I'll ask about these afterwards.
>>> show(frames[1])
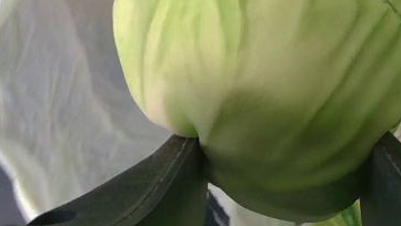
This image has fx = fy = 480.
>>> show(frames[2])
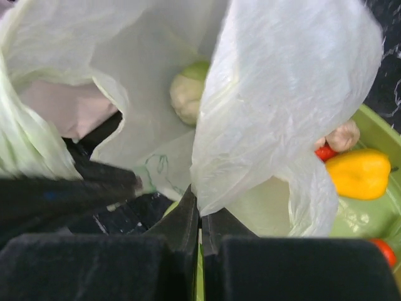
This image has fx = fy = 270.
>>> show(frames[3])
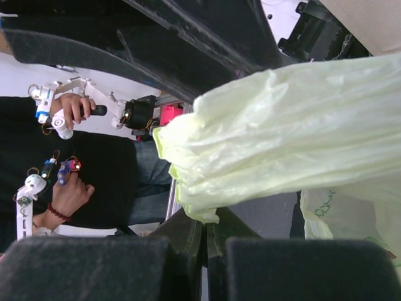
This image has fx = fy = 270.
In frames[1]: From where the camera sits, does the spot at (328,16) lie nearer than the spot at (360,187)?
Yes
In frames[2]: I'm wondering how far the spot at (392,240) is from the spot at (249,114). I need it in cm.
~41.4 centimetres
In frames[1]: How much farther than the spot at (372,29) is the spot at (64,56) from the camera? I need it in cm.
~14.8 centimetres
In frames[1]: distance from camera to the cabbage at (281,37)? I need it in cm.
~9.8 centimetres
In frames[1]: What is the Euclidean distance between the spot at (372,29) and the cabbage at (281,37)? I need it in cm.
~2.0 centimetres
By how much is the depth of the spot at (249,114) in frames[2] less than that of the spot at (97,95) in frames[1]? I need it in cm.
14.9 centimetres
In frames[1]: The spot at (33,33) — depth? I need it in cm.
~23.4 centimetres
